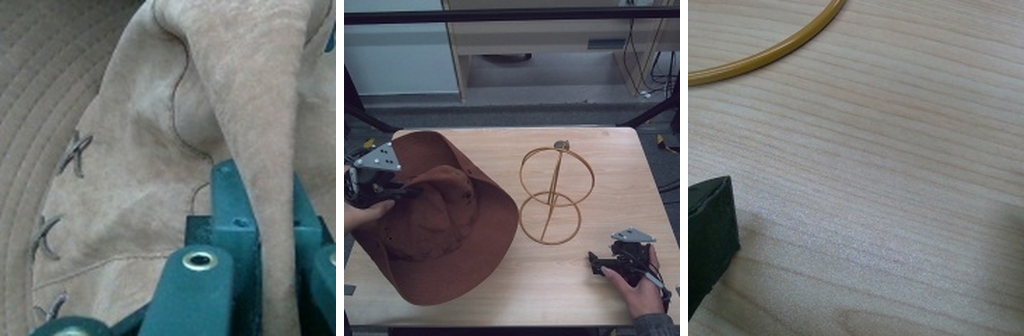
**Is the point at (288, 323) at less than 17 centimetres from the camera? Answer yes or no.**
Yes

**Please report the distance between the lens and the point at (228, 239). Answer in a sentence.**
The point at (228, 239) appears at a camera distance of 8.4 centimetres.

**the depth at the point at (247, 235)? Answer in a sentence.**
The point at (247, 235) is at a depth of 8.4 centimetres.

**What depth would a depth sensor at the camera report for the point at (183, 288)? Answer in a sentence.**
The image puts the point at (183, 288) at a depth of 6.8 centimetres.

